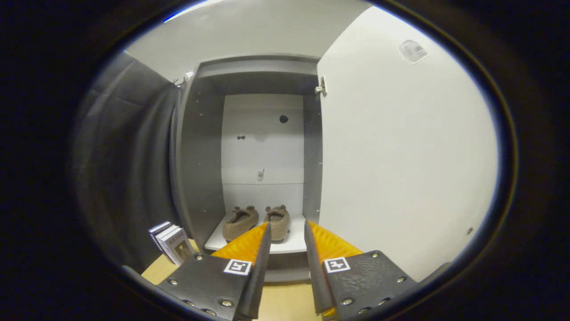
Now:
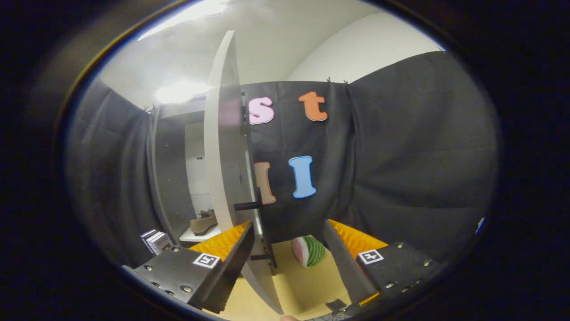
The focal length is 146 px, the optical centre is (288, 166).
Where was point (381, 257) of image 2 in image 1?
on the gripper
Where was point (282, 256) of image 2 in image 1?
hidden
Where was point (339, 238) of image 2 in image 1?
on the gripper
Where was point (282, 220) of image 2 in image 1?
hidden
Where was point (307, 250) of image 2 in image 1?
hidden
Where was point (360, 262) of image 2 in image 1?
on the gripper
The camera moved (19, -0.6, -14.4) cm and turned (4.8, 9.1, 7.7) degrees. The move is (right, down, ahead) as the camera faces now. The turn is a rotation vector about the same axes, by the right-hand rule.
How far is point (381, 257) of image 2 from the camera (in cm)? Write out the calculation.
Match in image 1: it moves with the camera, so can't triangulate
Depth by eye ≈ 6.5 cm
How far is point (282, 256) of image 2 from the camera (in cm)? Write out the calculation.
Match in image 1: hidden, so can't triangulate
Depth by eye ≈ 75.3 cm
